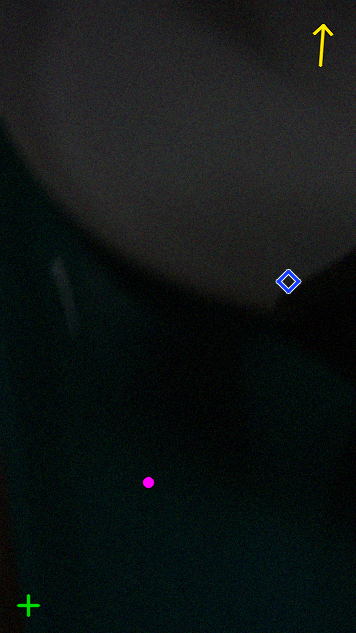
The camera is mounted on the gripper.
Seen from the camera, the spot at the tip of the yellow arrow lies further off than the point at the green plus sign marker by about 2.7 cm.
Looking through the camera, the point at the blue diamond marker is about 10.6 cm away.
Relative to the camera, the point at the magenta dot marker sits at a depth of 11.6 cm.
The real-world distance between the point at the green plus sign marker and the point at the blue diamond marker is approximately 13.5 cm.
